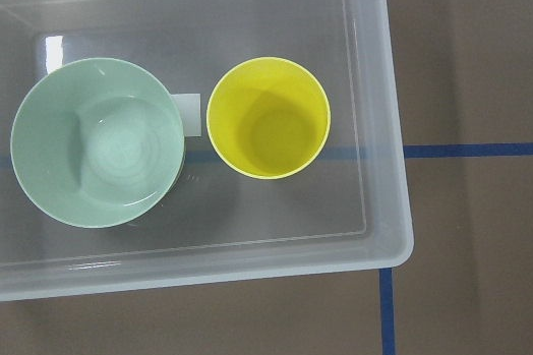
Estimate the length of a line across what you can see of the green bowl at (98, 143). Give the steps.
Physical size ≈ 11.7 cm
Opposite edges: (59, 68), (134, 218)
Size in pixels = sqrt((134 - 59)^2 + (218 - 68)^2) = 168 px
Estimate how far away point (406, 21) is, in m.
0.386
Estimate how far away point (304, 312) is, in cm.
36.5
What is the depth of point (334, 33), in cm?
38.4
